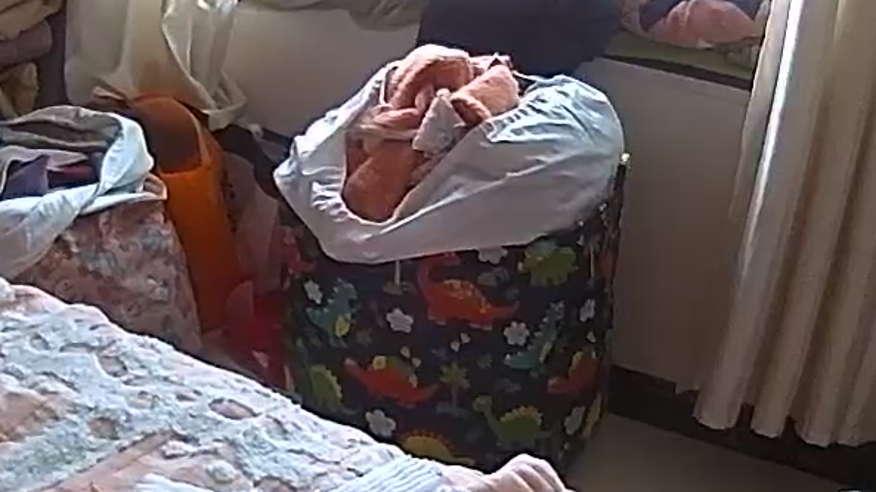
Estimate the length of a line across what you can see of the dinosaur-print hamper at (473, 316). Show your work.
Actual size ≈ 50.0 cm
Endpoints: (285, 319), (610, 315)
Size in pixels = √((610 − 285)² + (319 − 315)²) = 325 px
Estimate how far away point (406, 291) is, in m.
1.262
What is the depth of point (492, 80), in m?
1.297
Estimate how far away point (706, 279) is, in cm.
148.9
